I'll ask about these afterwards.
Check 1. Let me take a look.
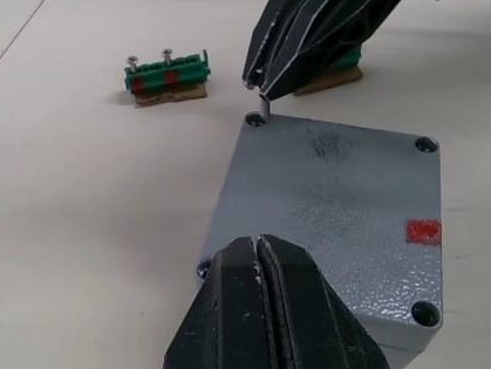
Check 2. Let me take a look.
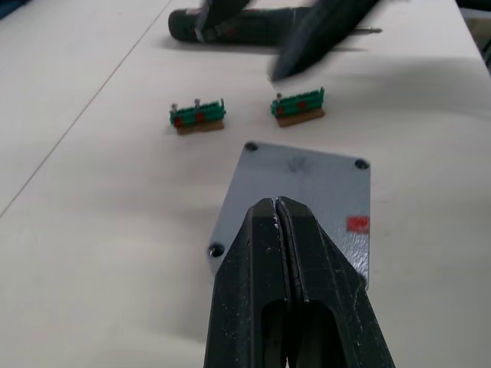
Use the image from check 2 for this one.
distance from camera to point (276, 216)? roughly 8cm
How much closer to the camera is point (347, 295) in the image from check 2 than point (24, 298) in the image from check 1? 12cm
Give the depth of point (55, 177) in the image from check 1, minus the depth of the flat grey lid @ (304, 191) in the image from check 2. 8cm
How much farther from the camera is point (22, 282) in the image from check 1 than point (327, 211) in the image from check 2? 5cm
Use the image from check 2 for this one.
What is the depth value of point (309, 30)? roughly 13cm
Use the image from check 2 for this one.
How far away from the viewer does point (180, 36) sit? roughly 33cm
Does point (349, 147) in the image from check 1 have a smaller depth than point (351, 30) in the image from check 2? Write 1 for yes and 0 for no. 0
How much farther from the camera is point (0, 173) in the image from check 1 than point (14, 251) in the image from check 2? 3cm
